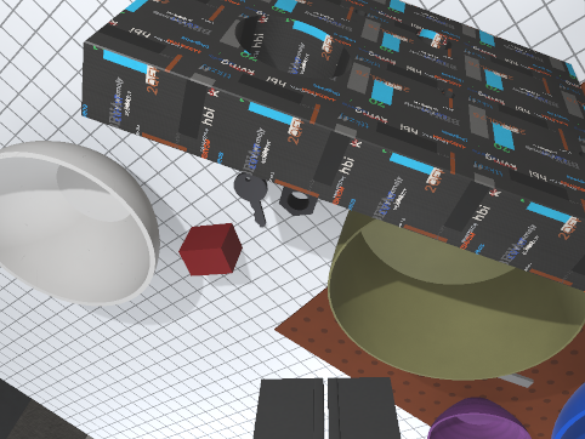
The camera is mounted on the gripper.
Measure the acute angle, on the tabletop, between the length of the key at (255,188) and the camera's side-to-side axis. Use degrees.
Roughly 62°.
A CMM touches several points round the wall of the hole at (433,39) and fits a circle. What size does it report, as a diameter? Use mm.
Roughly 20 millimetres.
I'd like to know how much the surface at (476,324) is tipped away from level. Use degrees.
Roughly 84°.
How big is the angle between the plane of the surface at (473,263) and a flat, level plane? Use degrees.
Roughly 0°.
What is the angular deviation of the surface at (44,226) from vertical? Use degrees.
Roughly 40°.
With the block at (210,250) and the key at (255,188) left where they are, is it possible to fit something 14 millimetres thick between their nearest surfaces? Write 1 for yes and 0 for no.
1
